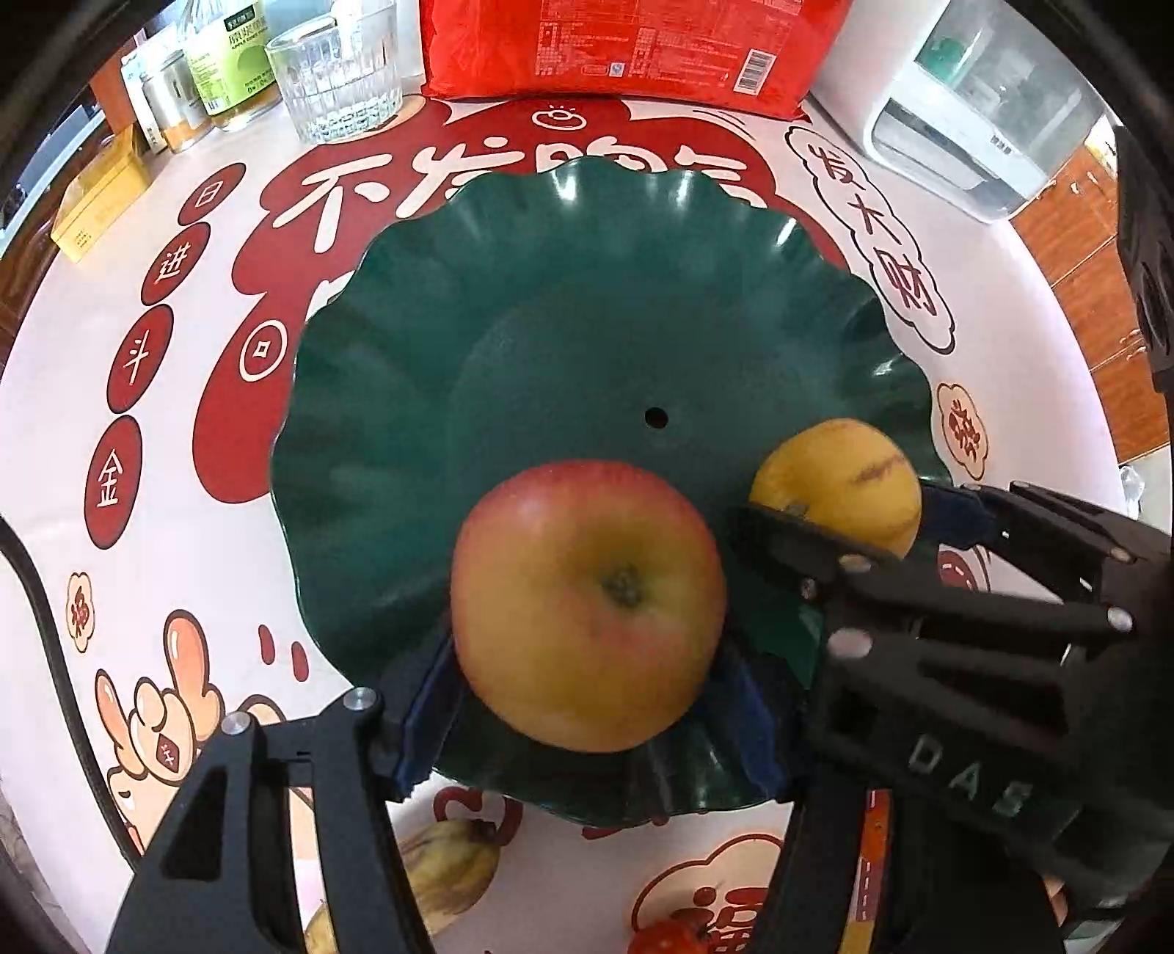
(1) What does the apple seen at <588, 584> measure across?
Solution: 5.6 cm
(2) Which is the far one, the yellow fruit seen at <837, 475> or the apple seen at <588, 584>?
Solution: the yellow fruit
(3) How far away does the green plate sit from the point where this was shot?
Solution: 15.3 cm
